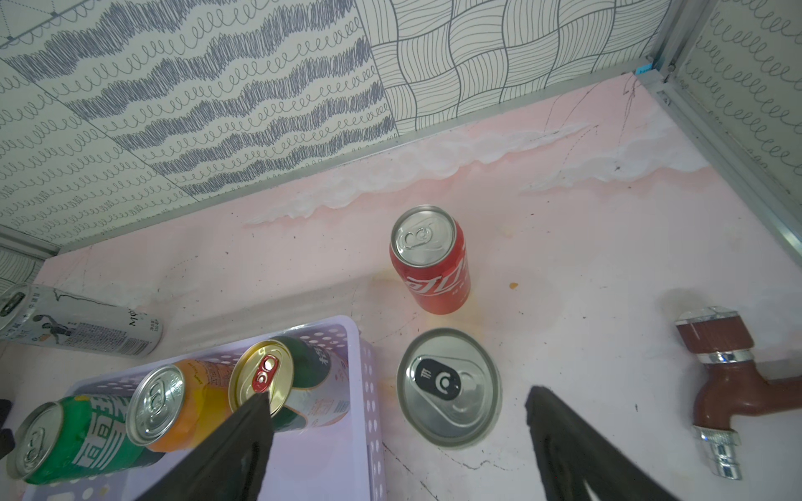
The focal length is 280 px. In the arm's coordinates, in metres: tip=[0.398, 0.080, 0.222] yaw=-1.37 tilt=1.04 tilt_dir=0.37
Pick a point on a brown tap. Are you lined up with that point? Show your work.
Brown tap: pixel (728, 373)
Spot straight below the gripper: (430, 415)
Error right in the image ≈ 0.206 m
Error up in the image ≈ 0.030 m
Image right, in the arm's axes = (cos(yaw), sin(yaw)) = (cos(-1.37), sin(-1.37)) = (0.199, -0.980)
Image up, in the arm's axes = (-sin(yaw), cos(yaw)) = (0.980, 0.199)
Move = error right · image right + error up · image up = 0.206 · (0.199, -0.980) + 0.030 · (0.980, 0.199) = (0.070, -0.196) m
New position = tip + move = (0.398, 0.080) + (0.070, -0.196) = (0.468, -0.116) m
Length of the move = √(0.070² + (-0.196)²) = 0.208 m
Lined up (within 0.02 m)? 0.208 ≥ 0.02, so no
